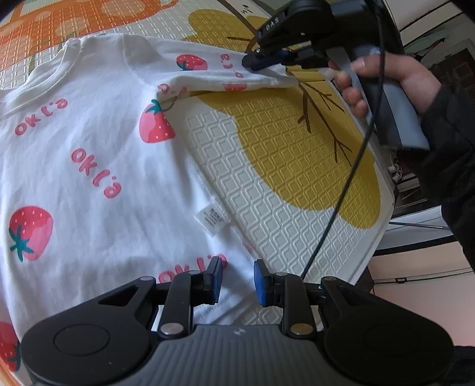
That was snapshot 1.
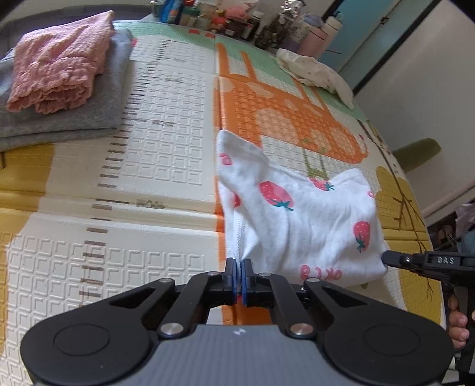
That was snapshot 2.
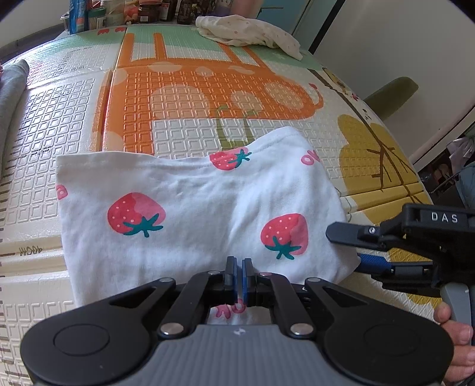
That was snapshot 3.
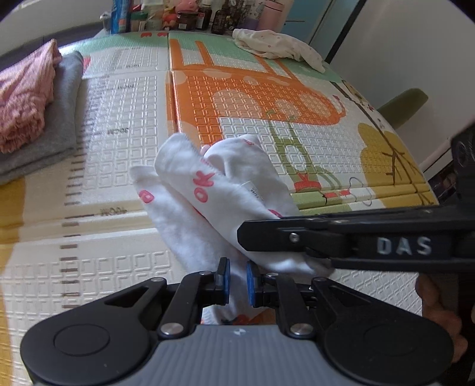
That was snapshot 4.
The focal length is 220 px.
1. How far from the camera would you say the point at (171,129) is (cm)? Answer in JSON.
{"answer_cm": 25.9}
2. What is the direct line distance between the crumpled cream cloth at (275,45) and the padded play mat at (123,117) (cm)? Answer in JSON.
{"answer_cm": 47.3}
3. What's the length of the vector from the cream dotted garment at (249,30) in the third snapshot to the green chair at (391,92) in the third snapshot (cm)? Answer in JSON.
{"answer_cm": 104.0}
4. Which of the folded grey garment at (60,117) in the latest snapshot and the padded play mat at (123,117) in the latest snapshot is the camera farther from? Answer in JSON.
{"answer": "padded play mat"}
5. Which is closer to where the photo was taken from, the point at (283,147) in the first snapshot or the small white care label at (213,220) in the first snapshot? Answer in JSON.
{"answer": "small white care label at (213,220) in the first snapshot"}
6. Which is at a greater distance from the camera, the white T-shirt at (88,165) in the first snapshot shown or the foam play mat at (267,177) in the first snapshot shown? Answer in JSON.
{"answer": "foam play mat"}
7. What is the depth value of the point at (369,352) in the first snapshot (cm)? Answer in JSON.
{"answer_cm": 4.2}
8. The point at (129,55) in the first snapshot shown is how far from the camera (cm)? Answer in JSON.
{"answer_cm": 15.3}
